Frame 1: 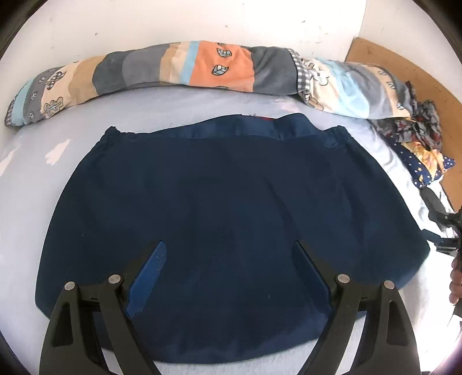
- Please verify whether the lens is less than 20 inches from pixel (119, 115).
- yes
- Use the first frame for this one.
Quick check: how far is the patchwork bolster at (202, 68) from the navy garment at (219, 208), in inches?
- 16.6 inches
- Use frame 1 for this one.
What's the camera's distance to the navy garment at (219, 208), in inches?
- 6.6 inches
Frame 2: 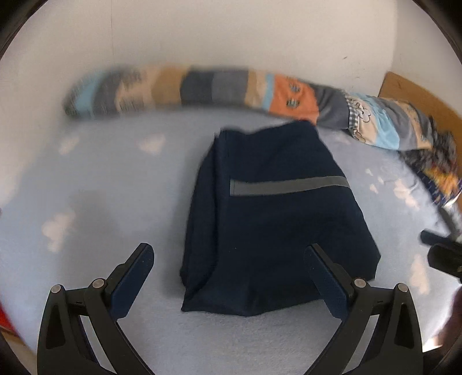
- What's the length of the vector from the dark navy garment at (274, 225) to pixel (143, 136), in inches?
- 16.5 inches
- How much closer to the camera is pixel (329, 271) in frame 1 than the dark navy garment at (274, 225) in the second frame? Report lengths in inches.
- 5.6 inches
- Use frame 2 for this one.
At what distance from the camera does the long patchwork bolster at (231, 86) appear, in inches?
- 20.2 inches
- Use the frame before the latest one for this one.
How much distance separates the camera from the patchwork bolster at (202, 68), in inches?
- 15.5 inches
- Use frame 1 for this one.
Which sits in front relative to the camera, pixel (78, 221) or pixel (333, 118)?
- pixel (78, 221)
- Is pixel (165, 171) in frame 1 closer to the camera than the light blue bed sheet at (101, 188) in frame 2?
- yes
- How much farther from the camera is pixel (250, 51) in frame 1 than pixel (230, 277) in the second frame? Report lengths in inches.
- 9.6 inches
